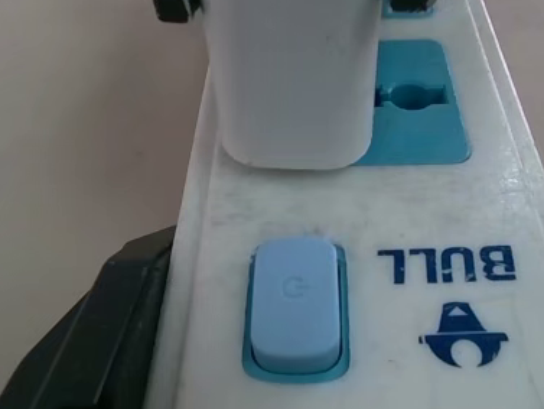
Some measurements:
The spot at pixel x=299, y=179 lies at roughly 9 cm from the camera.
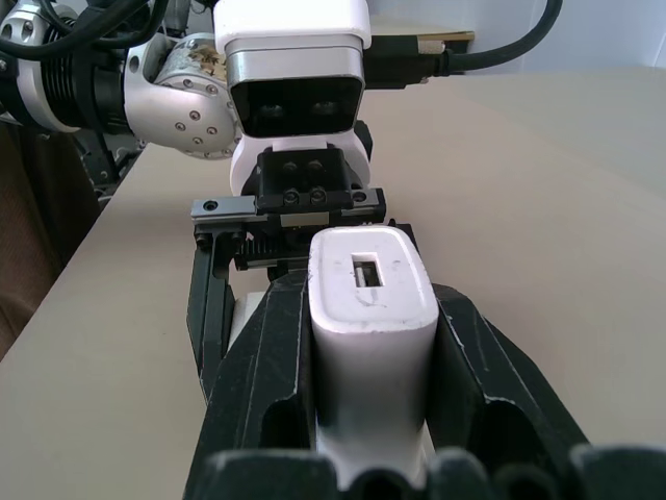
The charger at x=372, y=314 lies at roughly 7 cm from the camera.
